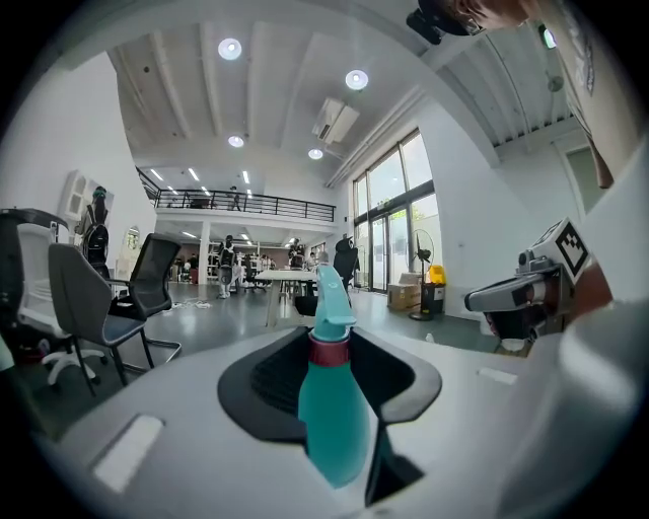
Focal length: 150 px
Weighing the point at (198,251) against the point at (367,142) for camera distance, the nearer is the point at (367,142).
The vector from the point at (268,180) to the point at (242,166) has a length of 4.6 ft.
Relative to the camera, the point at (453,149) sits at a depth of 6.3 ft.
